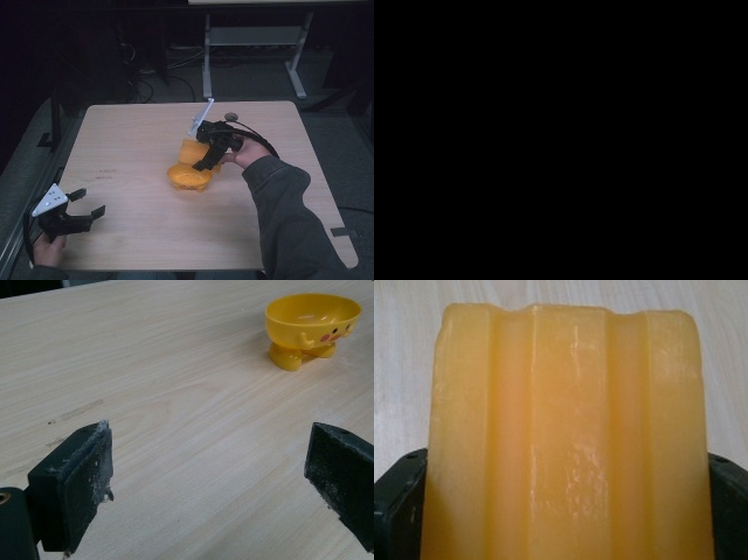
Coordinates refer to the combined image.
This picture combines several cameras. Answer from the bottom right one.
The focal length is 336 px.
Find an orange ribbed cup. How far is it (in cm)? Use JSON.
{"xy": [563, 471], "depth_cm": 7.8}
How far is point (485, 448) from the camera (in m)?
0.080
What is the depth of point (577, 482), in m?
0.077
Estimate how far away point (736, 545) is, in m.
0.072
